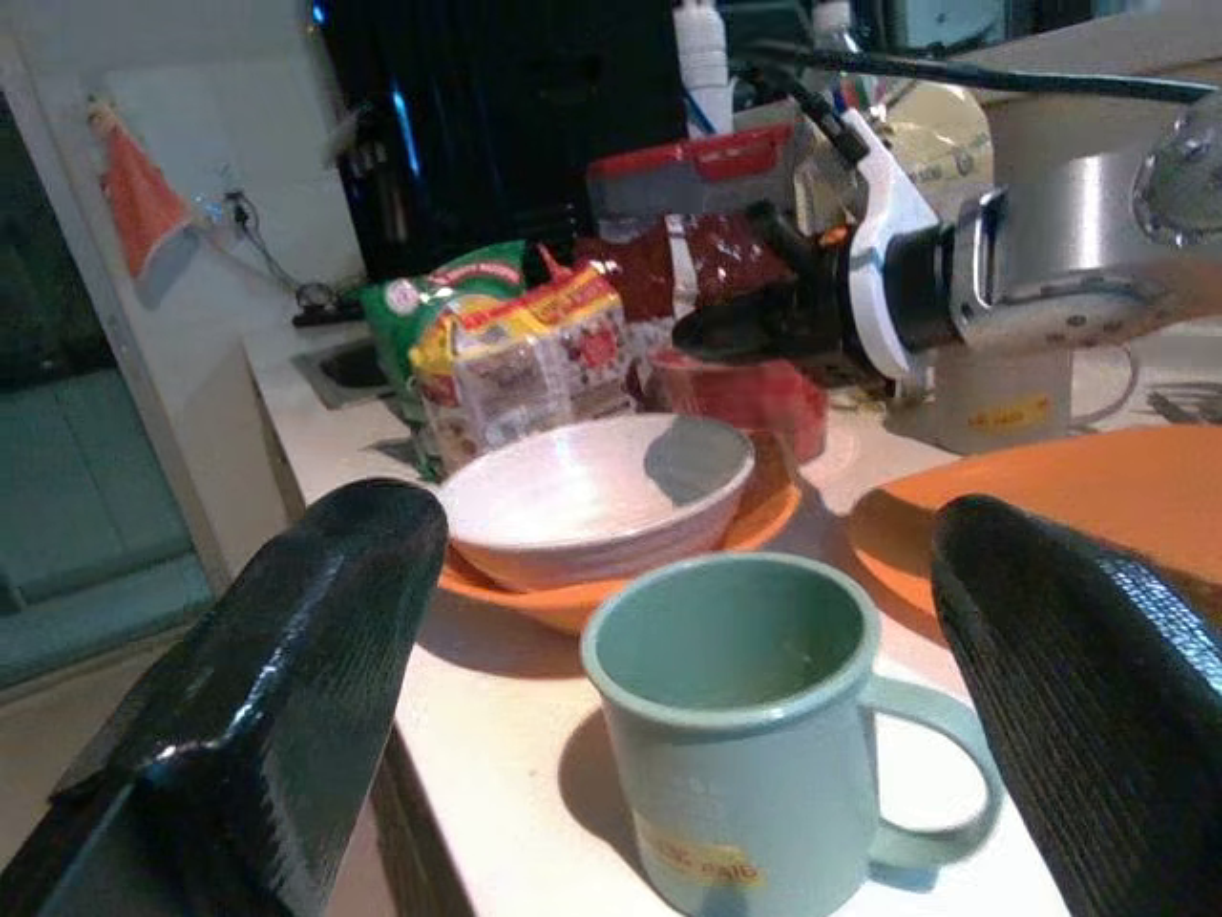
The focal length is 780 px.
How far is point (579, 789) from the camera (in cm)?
29.0
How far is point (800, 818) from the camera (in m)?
0.21
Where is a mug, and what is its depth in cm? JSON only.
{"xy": [757, 746], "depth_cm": 19.9}
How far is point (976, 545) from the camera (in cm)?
9.0
